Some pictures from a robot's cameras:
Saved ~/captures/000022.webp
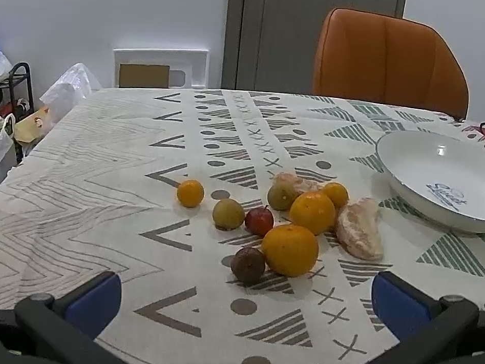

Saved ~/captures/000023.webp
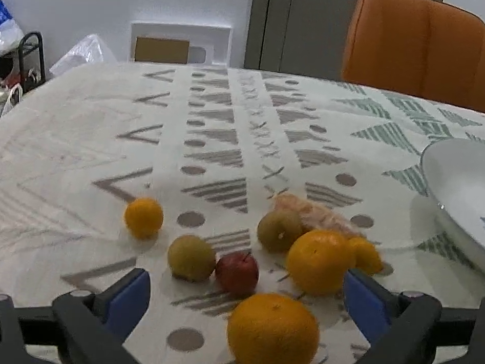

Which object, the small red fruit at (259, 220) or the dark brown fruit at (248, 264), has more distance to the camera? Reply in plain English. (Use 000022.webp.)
Of the small red fruit at (259, 220) and the dark brown fruit at (248, 264), the more remote from the camera is the small red fruit.
